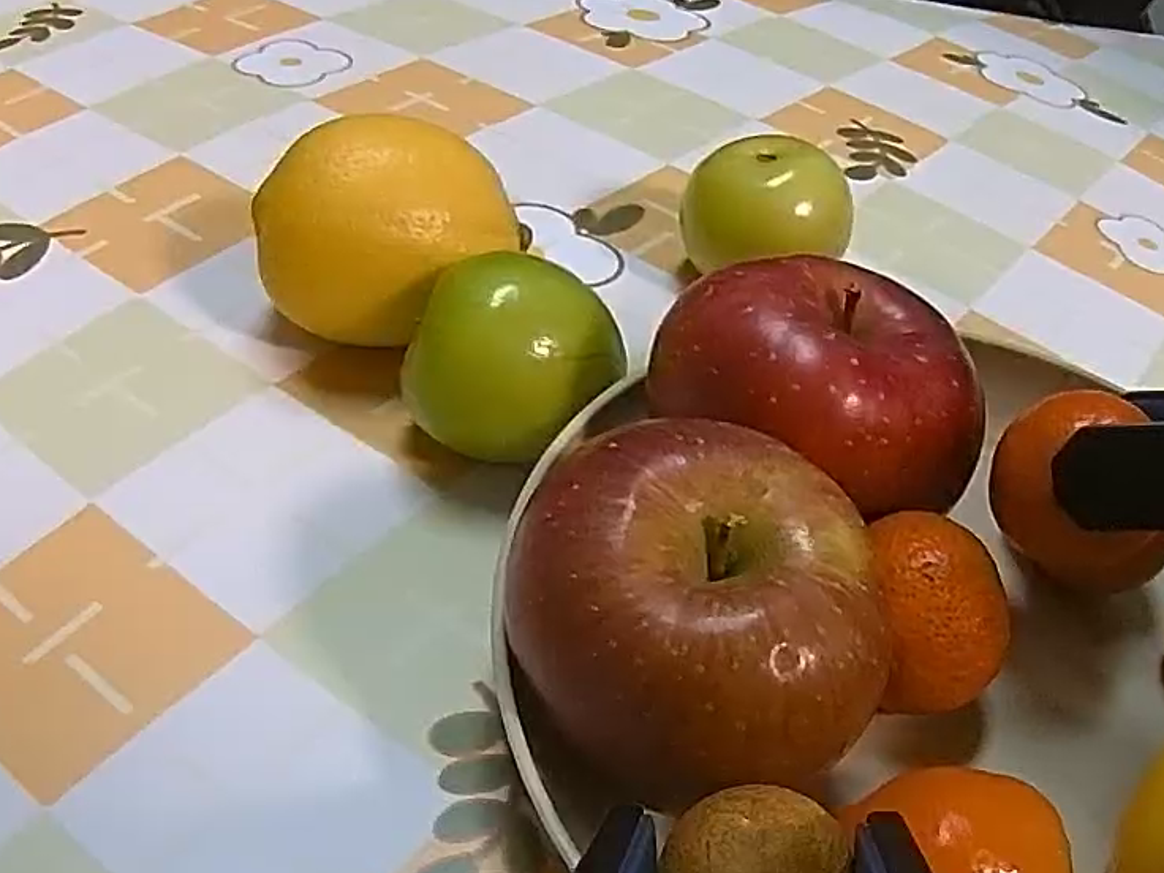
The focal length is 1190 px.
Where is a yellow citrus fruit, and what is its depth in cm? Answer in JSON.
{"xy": [370, 206], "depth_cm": 25.0}
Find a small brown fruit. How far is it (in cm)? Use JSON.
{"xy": [756, 862], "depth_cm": 14.2}
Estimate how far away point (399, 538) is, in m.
0.24
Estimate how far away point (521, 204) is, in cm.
34.6
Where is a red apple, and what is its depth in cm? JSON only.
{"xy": [827, 356], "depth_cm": 21.9}
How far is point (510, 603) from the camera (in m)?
0.18
